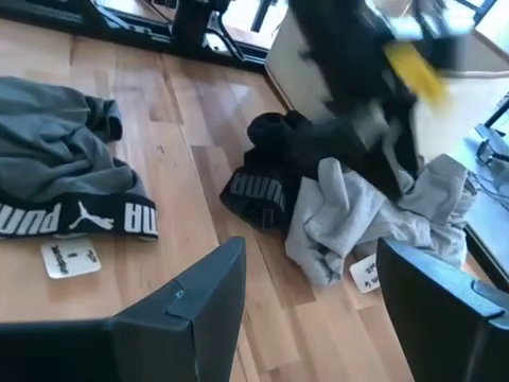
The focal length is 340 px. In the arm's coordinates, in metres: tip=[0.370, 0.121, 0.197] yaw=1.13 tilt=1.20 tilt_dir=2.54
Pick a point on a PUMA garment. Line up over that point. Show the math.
PUMA garment: pixel (38, 181)
Going straight down, the gripper lands: below the image
Offset right in the image ≈ -0.164 m
Offset up in the image ≈ 0.148 m
Image right, in the arm's axes = (cos(yaw), sin(yaw)) = (cos(1.13), sin(1.13)) = (0.427, 0.904)
Image up, in the arm's axes = (-sin(yaw), cos(yaw)) = (-0.904, 0.427)
Move = offset right × image right + offset up × image up = -0.164 × (0.427, 0.904) + 0.148 × (-0.904, 0.427) = (-0.204, -0.085) m
Target = tip + move = (0.370, 0.121) + (-0.204, -0.085) = (0.166, 0.036) m
Distance to move = √((-0.204)² + (-0.085)²) = 0.221 m
Lined up already (within 0.02 m)? 0.221 ≥ 0.02, so no
